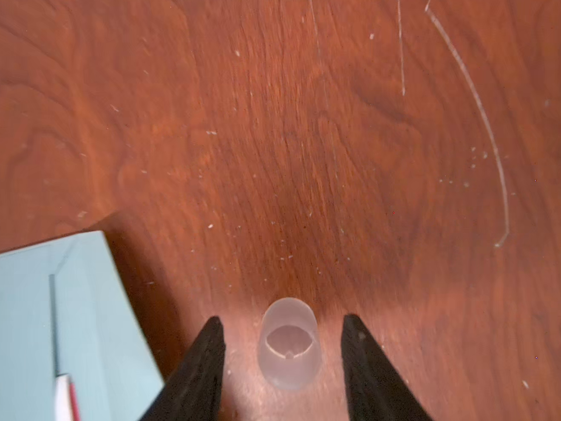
### How far off are the gripper fingertips from the envelope at pixel (x=3, y=321) (centimeters)?
approximately 14.3 cm

